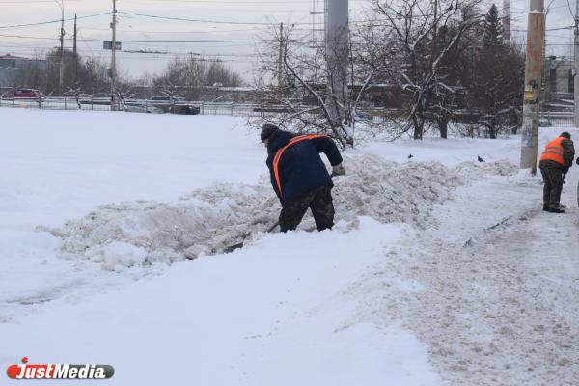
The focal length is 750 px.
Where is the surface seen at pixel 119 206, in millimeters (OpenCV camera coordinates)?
(-2274, 174, 9969)

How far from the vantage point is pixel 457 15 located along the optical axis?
93.8ft

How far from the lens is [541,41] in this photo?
1631 centimetres

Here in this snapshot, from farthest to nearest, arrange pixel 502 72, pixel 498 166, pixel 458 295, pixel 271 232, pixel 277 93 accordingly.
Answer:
pixel 502 72
pixel 277 93
pixel 498 166
pixel 271 232
pixel 458 295

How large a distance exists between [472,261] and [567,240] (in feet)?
11.6

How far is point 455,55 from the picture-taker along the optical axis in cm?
2945

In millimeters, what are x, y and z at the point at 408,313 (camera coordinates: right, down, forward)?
(819, 826, 5133)

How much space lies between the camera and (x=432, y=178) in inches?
529

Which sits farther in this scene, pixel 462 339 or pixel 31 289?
pixel 31 289

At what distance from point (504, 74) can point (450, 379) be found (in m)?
32.5

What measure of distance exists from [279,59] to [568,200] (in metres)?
11.4

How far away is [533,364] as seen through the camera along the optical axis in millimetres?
4547

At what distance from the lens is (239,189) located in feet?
39.5

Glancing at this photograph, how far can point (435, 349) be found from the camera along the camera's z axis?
4535 millimetres

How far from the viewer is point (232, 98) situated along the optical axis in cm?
7319

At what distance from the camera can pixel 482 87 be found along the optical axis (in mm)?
33875

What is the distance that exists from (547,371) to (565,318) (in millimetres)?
1544

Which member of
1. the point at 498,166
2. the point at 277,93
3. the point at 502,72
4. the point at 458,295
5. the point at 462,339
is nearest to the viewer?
the point at 462,339

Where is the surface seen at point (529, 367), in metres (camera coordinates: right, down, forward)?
(1.44, 1.05, 4.48)

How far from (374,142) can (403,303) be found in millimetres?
21932

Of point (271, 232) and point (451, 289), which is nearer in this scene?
point (451, 289)

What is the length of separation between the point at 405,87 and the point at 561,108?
51.9m

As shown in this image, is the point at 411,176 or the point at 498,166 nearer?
the point at 411,176
